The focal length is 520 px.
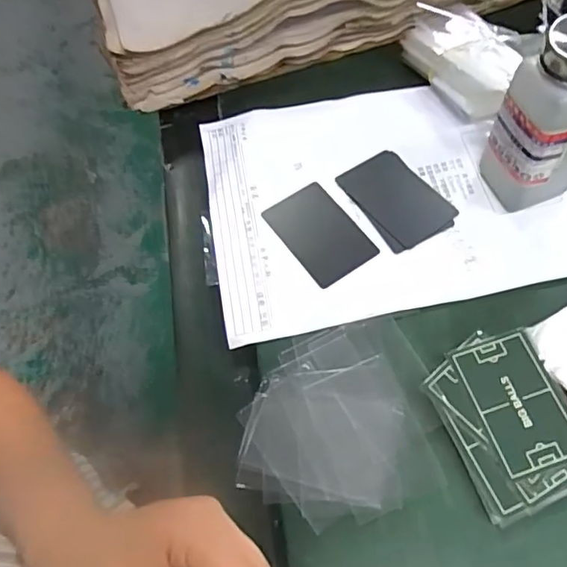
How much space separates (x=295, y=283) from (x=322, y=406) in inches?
3.68

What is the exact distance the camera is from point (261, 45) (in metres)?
0.456

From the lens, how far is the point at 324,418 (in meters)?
0.324

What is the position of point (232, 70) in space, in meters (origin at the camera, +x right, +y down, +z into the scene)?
(-0.043, -0.185, 0.464)

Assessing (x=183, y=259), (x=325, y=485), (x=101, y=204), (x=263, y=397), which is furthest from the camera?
(x=101, y=204)

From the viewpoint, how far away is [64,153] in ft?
5.052

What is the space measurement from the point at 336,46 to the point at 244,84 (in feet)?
0.298

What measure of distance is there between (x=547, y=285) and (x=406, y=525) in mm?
188

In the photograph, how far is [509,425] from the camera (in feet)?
0.981

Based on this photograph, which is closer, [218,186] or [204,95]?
[218,186]

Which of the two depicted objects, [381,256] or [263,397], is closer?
[263,397]

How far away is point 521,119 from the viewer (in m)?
0.328

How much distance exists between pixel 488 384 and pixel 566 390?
0.154 ft

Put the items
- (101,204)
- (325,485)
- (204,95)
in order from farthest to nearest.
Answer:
(101,204), (204,95), (325,485)

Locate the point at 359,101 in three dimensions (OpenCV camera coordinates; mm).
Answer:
(67, -157, 451)

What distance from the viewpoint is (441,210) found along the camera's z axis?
0.390m

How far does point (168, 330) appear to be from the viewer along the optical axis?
1.242 metres

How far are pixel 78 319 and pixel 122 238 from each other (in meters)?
0.245

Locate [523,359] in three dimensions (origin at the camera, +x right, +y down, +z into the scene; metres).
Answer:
(0.152, 0.048, 0.318)

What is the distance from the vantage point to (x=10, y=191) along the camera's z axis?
4.922 feet

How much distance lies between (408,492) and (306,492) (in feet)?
0.197

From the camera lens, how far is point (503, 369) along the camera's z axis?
31.6 centimetres

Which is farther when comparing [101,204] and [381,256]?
[101,204]
